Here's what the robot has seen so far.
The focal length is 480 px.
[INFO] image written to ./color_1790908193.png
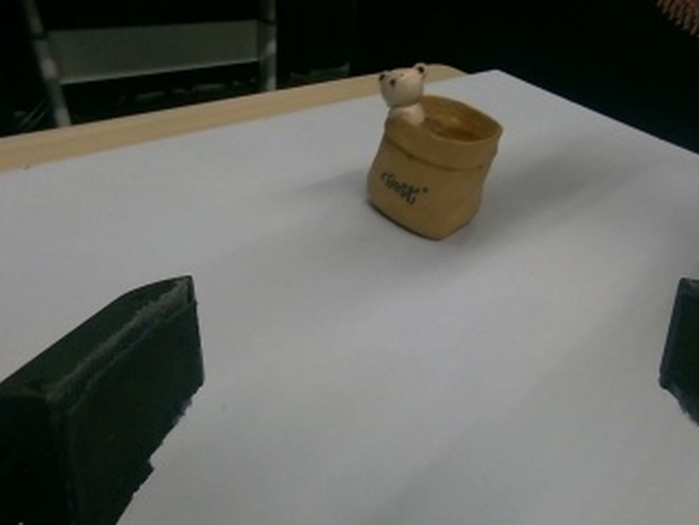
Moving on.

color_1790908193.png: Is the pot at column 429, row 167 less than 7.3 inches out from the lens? no
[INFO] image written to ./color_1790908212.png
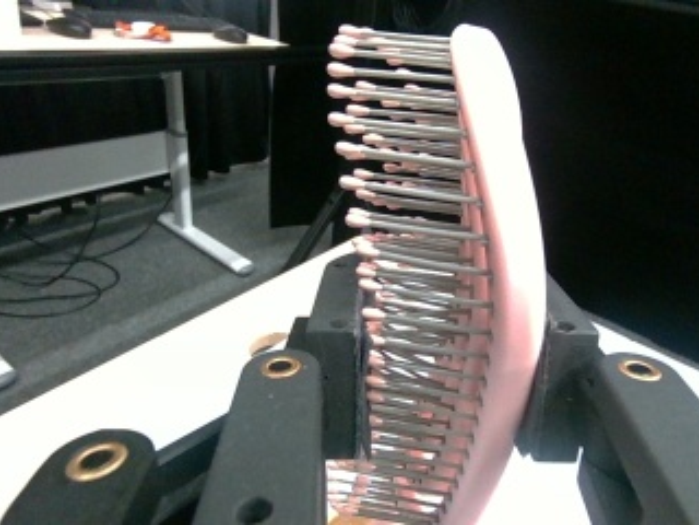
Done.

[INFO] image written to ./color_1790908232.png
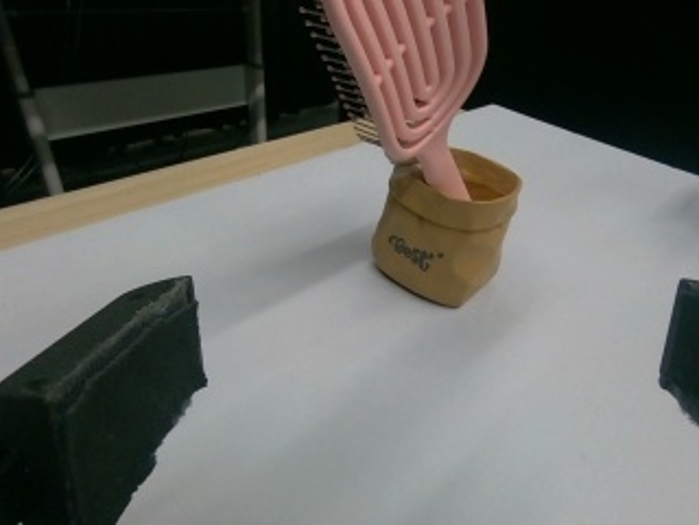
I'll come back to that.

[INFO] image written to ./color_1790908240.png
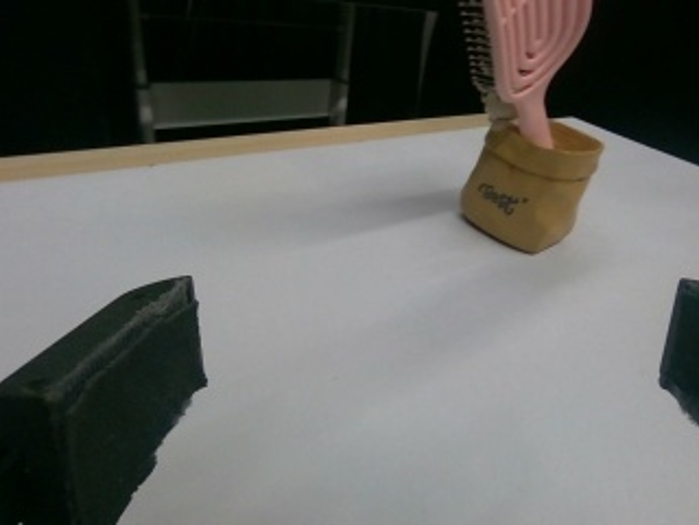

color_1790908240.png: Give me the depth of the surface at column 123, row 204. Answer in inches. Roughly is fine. 13 inches
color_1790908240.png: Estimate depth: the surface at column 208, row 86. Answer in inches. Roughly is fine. 66 inches
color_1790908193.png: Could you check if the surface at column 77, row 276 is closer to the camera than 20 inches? yes
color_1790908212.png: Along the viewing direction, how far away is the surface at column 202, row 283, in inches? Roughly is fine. 63 inches
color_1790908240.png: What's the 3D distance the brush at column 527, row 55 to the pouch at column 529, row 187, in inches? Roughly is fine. 3 inches
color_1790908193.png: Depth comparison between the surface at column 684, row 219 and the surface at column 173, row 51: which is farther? the surface at column 173, row 51
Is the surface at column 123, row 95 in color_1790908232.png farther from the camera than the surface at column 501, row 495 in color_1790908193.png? yes
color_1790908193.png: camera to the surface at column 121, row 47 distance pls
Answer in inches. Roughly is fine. 61 inches
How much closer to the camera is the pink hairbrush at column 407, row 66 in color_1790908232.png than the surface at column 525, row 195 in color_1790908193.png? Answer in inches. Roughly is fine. 8 inches
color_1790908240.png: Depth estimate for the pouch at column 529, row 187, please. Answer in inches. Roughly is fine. 12 inches
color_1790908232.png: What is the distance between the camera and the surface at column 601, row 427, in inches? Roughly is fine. 9 inches
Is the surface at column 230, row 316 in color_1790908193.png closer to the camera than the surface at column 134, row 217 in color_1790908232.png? yes
